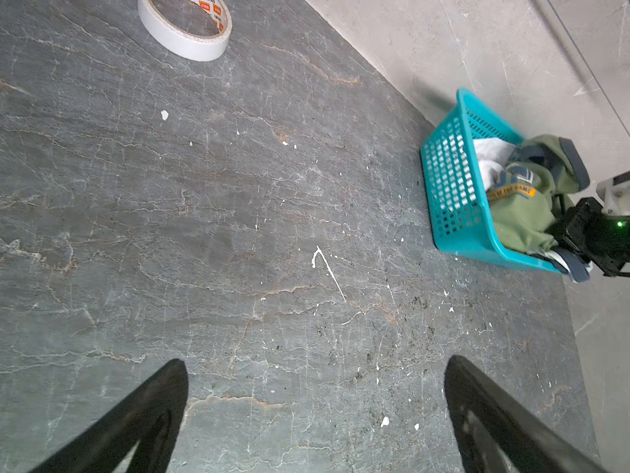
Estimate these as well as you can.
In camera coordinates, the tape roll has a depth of 28.4 cm.
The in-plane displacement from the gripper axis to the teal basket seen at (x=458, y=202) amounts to 22.2 cm to the right and 6.2 cm down.
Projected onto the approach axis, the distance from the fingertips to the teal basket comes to 31.4 cm.
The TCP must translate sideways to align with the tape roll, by 12.4 cm to the left.
